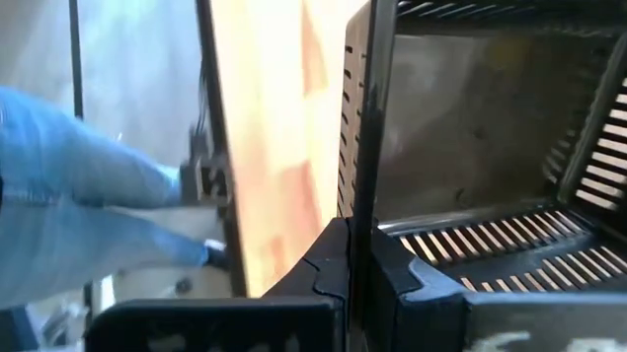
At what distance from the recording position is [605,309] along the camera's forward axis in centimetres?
3.5

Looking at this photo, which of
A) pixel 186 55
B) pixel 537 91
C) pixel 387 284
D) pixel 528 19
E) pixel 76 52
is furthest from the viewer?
pixel 76 52

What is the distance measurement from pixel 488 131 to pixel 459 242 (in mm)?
81

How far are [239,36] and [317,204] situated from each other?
0.217 m

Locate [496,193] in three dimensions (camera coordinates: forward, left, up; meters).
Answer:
(0.245, -0.142, -0.014)

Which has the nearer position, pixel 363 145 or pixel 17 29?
pixel 363 145

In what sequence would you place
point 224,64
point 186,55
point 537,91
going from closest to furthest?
point 537,91 < point 224,64 < point 186,55

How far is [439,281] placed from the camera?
0.064m

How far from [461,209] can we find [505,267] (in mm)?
52

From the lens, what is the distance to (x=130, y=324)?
0.035 metres

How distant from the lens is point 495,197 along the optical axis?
0.808ft

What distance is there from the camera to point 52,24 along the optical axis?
1.986m

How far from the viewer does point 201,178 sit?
12.78 inches

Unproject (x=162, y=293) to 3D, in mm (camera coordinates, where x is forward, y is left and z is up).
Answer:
(1388, 651, -507)

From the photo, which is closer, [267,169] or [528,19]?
[528,19]

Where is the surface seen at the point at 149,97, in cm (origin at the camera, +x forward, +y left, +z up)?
(162.4, 82.3, 39.7)

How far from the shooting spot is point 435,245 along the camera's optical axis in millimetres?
220

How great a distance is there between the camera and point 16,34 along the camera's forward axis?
6.927 feet

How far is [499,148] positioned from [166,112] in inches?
63.48

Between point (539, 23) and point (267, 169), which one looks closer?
point (539, 23)

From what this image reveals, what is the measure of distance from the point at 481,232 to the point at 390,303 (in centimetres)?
19.8

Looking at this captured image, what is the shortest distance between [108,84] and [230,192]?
1818mm

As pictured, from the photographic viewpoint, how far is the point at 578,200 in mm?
246
